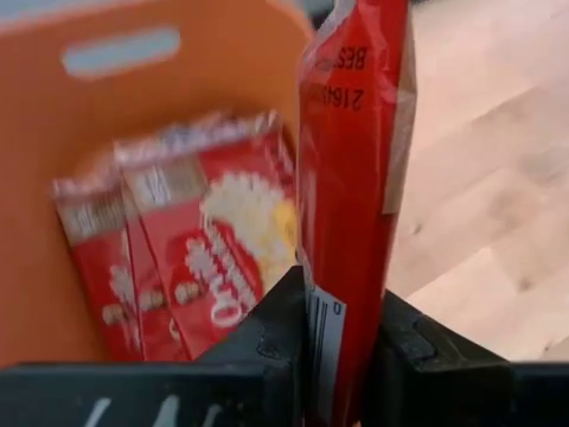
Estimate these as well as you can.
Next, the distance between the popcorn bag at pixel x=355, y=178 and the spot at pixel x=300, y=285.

About 3.7 cm

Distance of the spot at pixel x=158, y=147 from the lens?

About 24.0 cm

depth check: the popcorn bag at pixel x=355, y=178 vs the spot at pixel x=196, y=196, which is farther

The spot at pixel x=196, y=196

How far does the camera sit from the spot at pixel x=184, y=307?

About 22.7 cm

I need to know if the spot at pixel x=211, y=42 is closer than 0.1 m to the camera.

No

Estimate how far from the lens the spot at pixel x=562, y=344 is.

About 30.0 cm

